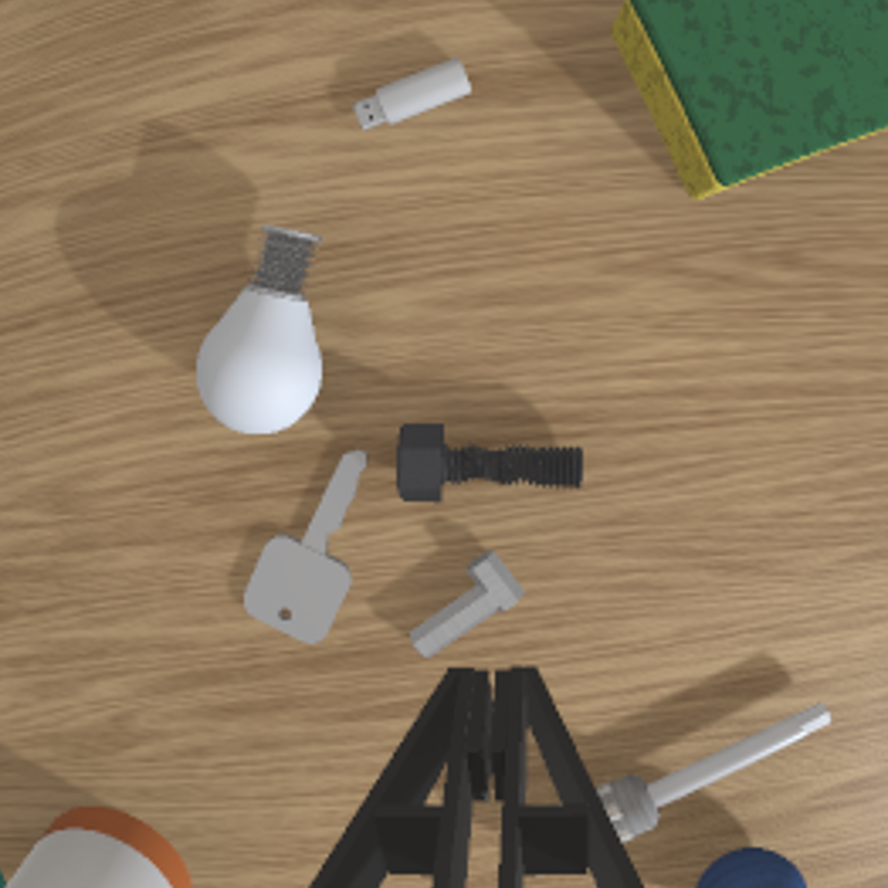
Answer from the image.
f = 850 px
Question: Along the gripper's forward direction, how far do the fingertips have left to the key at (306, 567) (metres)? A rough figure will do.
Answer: Approx. 0.11 metres.

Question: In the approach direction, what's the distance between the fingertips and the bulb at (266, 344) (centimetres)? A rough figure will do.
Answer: Approximately 11 centimetres.

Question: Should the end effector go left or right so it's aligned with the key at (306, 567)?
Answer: Left for the key at (306, 567).

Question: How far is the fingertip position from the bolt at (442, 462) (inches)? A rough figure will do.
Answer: Looks like 5 inches.

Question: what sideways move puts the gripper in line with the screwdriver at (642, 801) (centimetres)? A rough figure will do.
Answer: Approximately 4 centimetres to the right.

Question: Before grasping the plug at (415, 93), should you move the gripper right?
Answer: No

